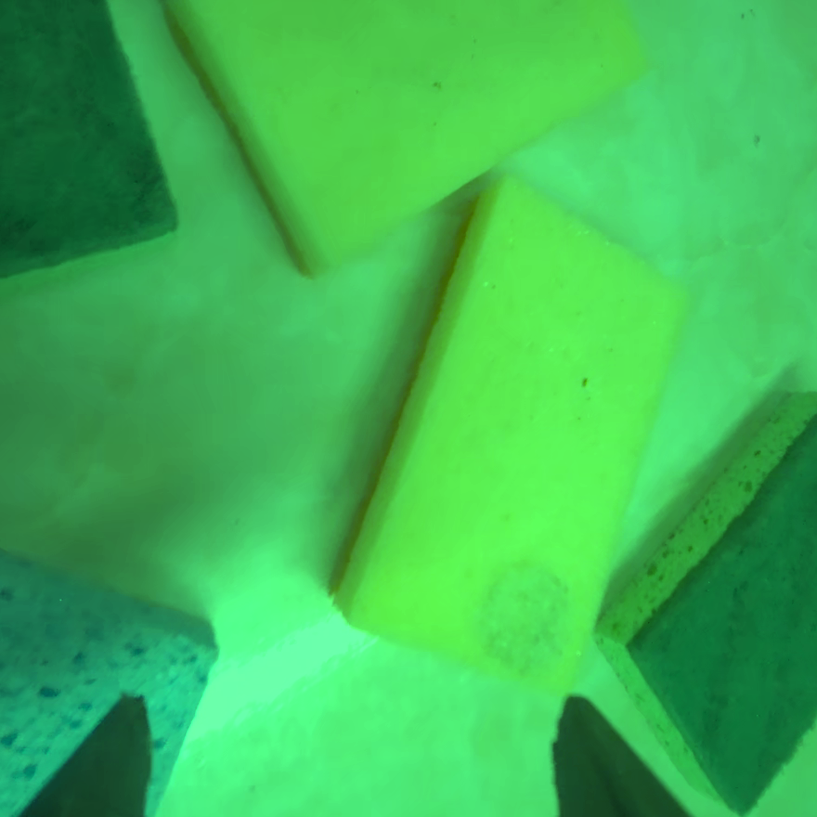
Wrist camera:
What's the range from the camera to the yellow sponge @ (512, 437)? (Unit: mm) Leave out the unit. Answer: 162
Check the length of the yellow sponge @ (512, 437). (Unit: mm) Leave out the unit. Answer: 112
